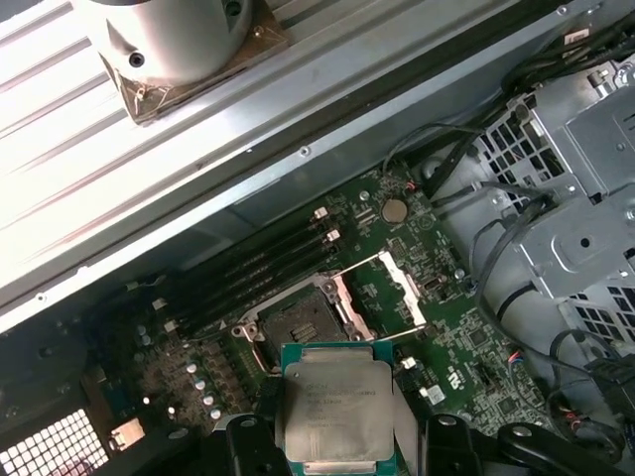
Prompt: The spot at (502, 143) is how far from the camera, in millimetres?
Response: Around 300mm.

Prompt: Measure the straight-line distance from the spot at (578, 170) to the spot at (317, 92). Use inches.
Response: Around 8.7in, point to point.

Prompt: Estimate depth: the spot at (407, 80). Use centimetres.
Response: It's 18.1cm away.

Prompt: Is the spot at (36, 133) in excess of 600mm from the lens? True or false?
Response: false

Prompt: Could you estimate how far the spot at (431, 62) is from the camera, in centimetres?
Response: 18.1cm or so.

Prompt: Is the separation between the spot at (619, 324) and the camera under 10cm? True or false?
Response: false

